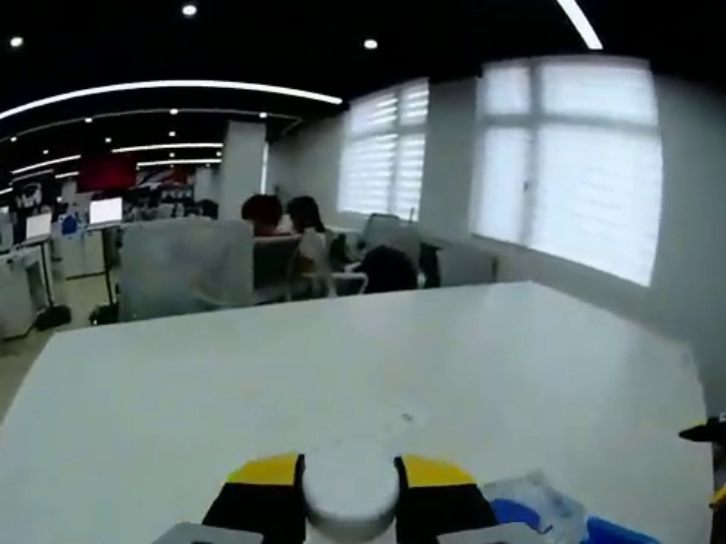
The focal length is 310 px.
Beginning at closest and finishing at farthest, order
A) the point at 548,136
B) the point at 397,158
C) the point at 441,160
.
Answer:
1. the point at 548,136
2. the point at 441,160
3. the point at 397,158

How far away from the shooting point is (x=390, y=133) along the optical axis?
337.5 cm

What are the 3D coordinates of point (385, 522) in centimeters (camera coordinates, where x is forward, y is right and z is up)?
(7.1, 0.7, -7.5)

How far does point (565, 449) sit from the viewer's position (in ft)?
1.15

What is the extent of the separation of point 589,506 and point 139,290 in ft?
4.02

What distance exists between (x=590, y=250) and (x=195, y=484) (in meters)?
2.31

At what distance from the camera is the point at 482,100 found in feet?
7.62

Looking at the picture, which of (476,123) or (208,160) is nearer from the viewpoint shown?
(476,123)

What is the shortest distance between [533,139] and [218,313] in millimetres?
2400

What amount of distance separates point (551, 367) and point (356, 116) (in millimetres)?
4085

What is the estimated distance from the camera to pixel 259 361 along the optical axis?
55.9 cm

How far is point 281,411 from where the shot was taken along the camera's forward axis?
42.8 cm

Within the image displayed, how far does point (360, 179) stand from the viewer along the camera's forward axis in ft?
12.75

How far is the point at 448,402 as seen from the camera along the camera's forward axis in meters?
0.48

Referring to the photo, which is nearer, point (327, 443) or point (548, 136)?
point (327, 443)

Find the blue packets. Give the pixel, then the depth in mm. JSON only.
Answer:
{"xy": [575, 531], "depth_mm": 196}

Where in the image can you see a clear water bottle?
(349,502)

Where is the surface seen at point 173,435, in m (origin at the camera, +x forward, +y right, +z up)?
(0.332, -0.270, -0.220)

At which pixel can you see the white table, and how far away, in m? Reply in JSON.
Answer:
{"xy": [277, 378], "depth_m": 0.515}

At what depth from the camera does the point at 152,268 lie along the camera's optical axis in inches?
32.99
